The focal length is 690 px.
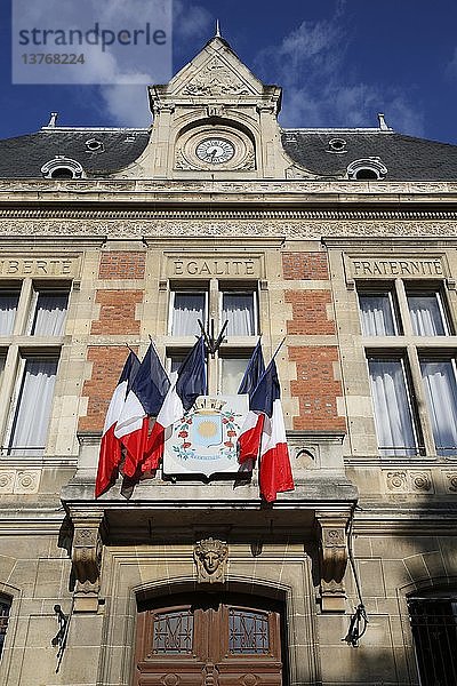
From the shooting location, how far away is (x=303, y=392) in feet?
34.8

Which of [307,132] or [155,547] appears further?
[307,132]

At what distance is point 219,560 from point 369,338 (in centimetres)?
455

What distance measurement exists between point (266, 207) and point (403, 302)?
3225 mm

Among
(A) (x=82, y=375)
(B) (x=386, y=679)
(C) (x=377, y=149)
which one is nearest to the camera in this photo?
(B) (x=386, y=679)

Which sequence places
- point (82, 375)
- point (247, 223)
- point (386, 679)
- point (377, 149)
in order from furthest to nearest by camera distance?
point (377, 149), point (247, 223), point (82, 375), point (386, 679)

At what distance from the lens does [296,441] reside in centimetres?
916

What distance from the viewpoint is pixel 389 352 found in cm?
1139

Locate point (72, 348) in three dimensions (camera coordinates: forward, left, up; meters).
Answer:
(11.14, 2.53, -0.08)

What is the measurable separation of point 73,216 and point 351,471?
715cm

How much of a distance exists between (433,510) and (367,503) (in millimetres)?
892

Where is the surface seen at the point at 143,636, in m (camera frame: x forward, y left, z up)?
(8.73, 1.08, -3.73)

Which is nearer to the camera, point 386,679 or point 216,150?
point 386,679

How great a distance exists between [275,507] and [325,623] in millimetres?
1533

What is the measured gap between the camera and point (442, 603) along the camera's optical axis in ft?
29.1

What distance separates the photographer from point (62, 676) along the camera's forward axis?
8.11 meters

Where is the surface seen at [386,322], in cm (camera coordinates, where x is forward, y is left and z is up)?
(1191, -275, 35)

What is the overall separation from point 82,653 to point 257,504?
8.97 ft

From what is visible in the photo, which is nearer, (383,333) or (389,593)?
(389,593)

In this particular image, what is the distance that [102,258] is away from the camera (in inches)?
489

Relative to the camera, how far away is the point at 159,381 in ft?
32.0

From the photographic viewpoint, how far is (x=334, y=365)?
35.9ft

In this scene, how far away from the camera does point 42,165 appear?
52.1 feet
